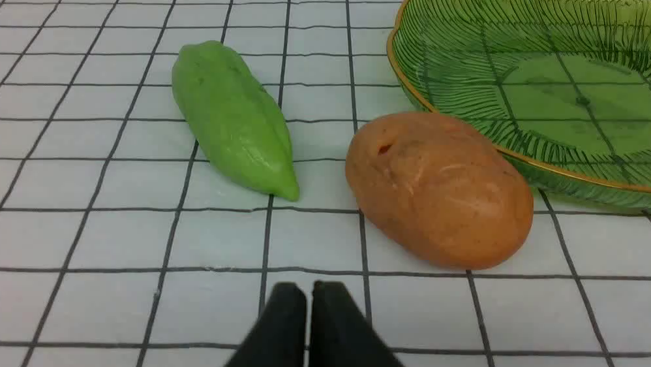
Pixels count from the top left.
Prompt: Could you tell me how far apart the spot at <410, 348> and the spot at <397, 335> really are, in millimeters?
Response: ~8 millimeters

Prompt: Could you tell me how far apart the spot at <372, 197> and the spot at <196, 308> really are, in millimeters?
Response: ~93 millimeters

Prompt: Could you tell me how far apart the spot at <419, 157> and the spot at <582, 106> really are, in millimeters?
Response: ~181 millimeters

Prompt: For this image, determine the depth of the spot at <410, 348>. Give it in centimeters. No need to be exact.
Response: ~25 centimeters

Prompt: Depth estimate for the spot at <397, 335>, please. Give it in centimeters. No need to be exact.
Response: ~26 centimeters

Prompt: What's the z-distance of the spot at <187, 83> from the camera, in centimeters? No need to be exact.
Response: ~33 centimeters

